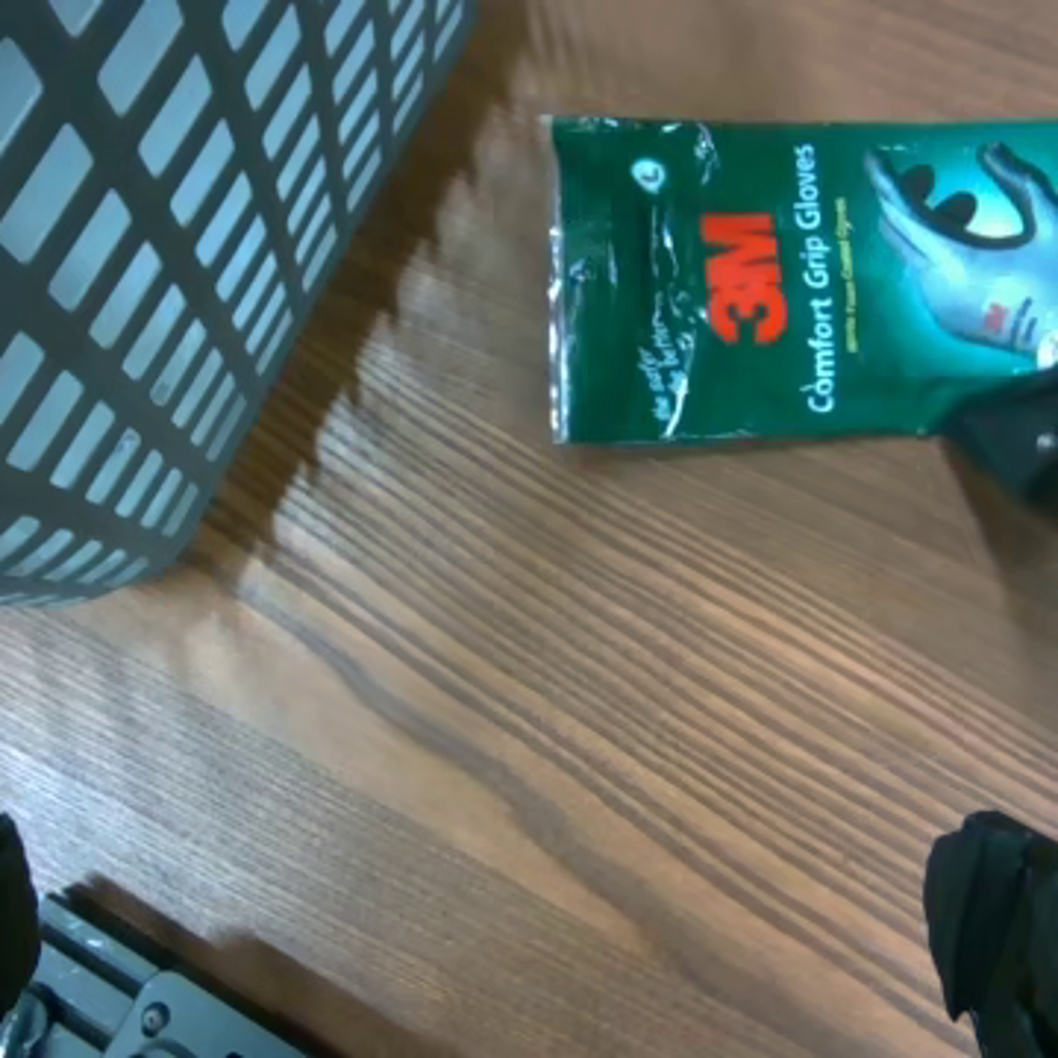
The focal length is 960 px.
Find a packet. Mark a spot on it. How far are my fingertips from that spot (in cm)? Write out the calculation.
Where the fingertips would meet: at (486, 870), depth ≈ 9.5 cm
Packet: at (824, 277), depth ≈ 37.5 cm
Forward = object depth - fingertip depth = 37.5 - 9.5 = 28.0 cm
Right of the fingertips ≈ 13.0 cm
Down from the fingertips ≈ -13.4 cm
Distance = √(forward² + right² + down²) = √(28.0² + 13.0² + (-13.4)²) = 33.7 cm
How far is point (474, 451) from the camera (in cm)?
39.0
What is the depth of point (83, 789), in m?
0.37
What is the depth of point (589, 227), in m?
0.38
